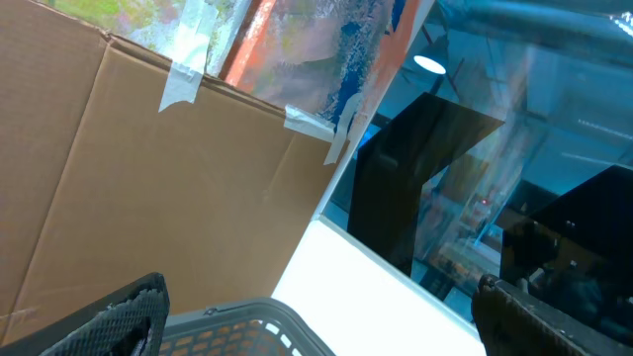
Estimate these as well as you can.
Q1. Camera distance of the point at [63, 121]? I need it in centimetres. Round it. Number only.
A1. 38

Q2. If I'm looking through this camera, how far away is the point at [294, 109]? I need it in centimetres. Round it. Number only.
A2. 66

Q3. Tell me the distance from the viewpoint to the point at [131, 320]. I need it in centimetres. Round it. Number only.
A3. 8

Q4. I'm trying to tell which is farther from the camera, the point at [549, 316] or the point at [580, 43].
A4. point at [580, 43]

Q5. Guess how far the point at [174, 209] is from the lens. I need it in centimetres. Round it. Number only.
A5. 56

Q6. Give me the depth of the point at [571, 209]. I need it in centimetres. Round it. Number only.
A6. 62

